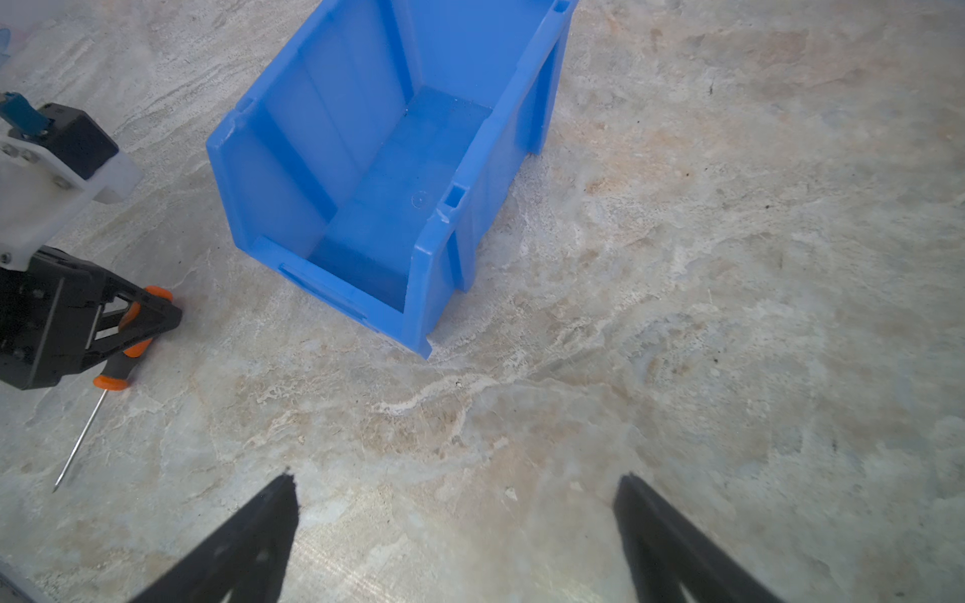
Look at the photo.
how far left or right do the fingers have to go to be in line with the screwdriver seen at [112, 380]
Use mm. Looks like 264 millimeters left.
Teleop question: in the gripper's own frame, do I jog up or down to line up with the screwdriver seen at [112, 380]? Move the gripper down.
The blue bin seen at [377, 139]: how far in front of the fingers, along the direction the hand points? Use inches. I'd say 10.9 inches.
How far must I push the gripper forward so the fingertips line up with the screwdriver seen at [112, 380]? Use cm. 14.7 centimeters.
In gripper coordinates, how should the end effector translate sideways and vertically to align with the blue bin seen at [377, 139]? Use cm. It's 7.1 centimeters left and 7.1 centimeters up.
